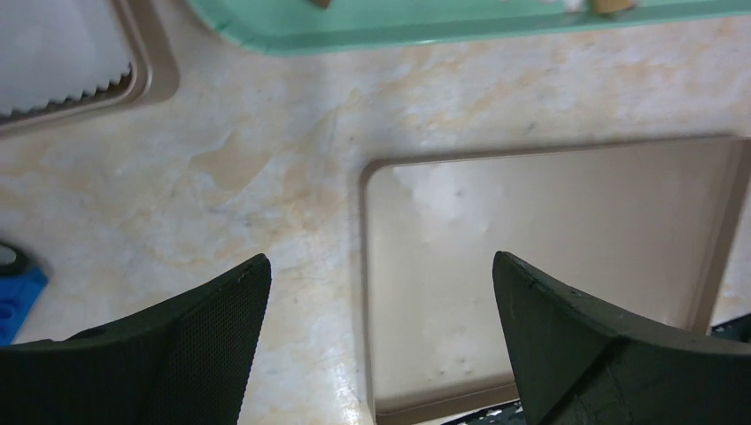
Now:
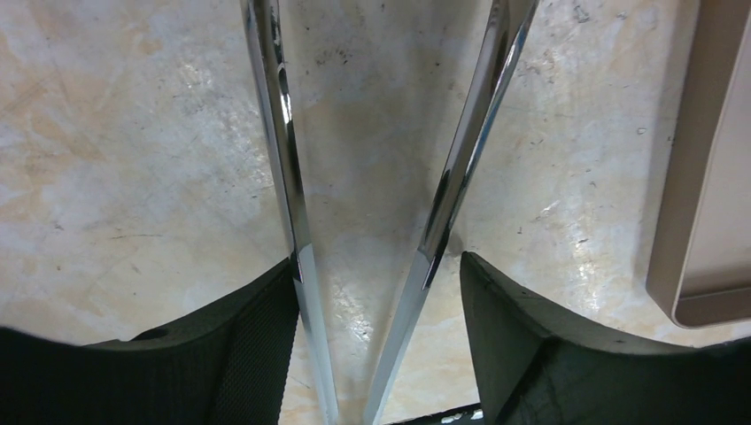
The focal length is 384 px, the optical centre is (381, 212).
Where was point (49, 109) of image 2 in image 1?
[304, 204]
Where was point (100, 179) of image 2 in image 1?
[308, 242]
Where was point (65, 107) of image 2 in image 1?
[313, 204]
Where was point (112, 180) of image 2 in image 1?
[314, 244]
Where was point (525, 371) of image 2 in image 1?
on the gripper
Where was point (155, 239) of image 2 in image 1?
[318, 281]
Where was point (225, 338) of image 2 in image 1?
on the gripper
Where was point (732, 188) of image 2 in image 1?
[587, 280]
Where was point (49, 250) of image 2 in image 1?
hidden
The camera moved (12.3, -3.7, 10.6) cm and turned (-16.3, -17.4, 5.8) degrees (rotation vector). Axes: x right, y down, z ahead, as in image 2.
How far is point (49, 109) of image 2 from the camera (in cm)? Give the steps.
Same point in image 1: (304, 204)
Lens distortion: small
With the camera's turn undone = (304, 204) rotated by (16.3, 17.4, -5.8) degrees = (415, 93)
Parallax in x = 415 − 49 = 366 px
Pixels from centre = 415 − 381 = 34 px
Depth = (focal length × move right − pixels from centre × move ahead) ÷ parallax = (384 × 12.3 − 34 × 10.6) ÷ 366 = (4723.2 − 360.4) ÷ 366 = 4362.8 ÷ 366 = 11.9 cm
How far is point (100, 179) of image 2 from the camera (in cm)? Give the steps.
Same point in image 1: (308, 242)
Lens distortion: small
With the camera's turn undone = (308, 242) rotated by (16.3, 17.4, -5.8) degrees = (424, 132)
Parallax in x = 424 − 100 = 324 px
Pixels from centre = 424 − 381 = 43 px
Depth = (focal length × move right − pixels from centre × move ahead) ÷ parallax = (384 × 12.3 − 43 × 10.6) ÷ 324 = (4723.2 − 455.8) ÷ 324 = 4267.4 ÷ 324 = 13.2 cm
